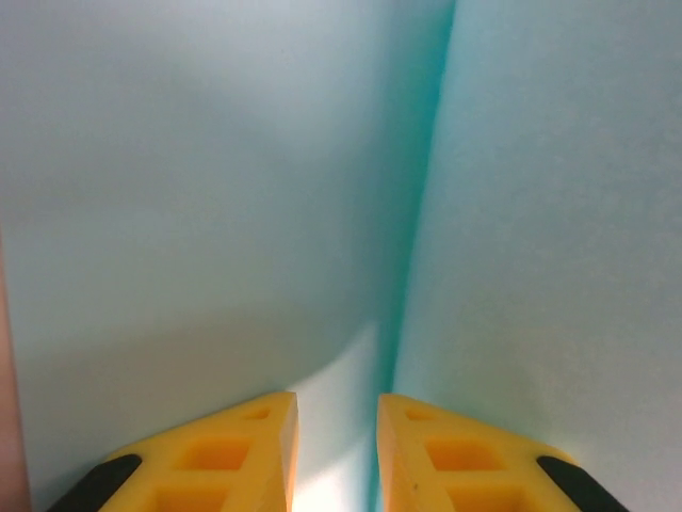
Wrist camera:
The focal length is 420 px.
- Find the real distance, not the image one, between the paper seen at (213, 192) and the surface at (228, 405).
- 39mm.
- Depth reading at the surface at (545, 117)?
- 64mm.
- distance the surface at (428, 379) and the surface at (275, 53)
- 70mm.
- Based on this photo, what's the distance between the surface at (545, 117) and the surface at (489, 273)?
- 27mm.
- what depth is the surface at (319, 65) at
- 68mm.
